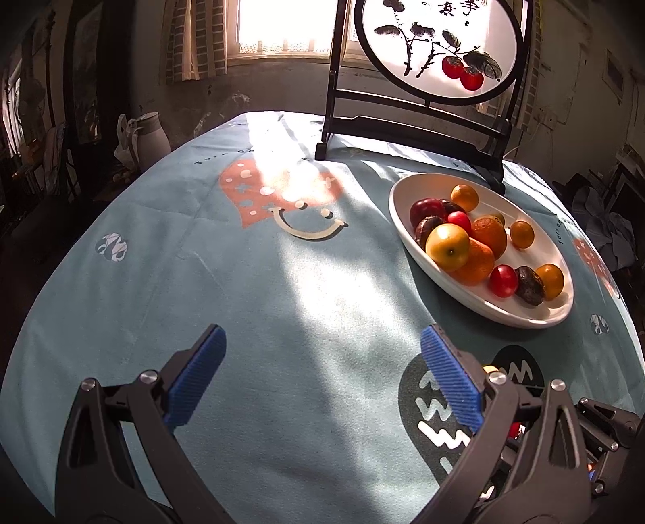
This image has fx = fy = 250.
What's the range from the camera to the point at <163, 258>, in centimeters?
Roughly 19.6 centimeters.
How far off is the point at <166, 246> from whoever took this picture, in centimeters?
Roughly 20.6 centimeters.
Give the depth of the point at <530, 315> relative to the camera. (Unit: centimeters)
Roughly 17.6 centimeters.
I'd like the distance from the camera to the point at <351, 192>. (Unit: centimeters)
Roughly 29.6 centimeters.
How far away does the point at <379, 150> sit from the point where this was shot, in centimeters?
Roughly 43.5 centimeters.
